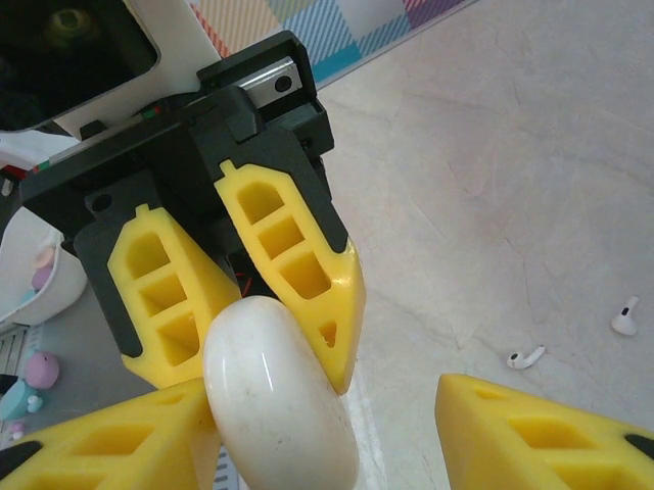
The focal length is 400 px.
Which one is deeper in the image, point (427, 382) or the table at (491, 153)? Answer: The table at (491, 153).
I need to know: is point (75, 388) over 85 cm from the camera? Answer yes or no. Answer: No.
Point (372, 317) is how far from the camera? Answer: About 40.9 cm.
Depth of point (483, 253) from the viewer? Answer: About 38.5 cm.
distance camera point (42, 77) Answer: About 8.2 cm.
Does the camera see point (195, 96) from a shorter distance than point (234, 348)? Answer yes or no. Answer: No.
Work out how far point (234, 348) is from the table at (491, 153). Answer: About 41.9 cm.
